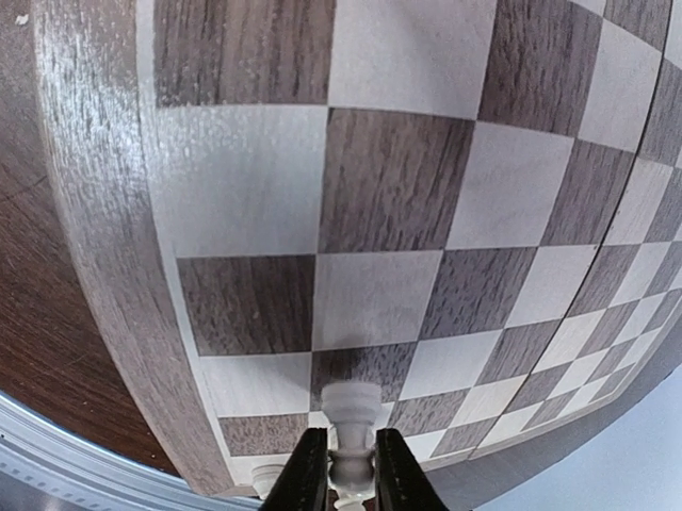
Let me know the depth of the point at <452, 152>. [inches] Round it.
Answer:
3 in.
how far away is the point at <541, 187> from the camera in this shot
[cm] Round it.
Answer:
8 cm.
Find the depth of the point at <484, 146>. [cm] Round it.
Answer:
7 cm.
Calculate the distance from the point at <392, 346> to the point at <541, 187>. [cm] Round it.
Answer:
6 cm.
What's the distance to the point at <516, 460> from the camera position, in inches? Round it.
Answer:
11 in.
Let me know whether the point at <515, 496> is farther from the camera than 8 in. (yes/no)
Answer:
Yes.
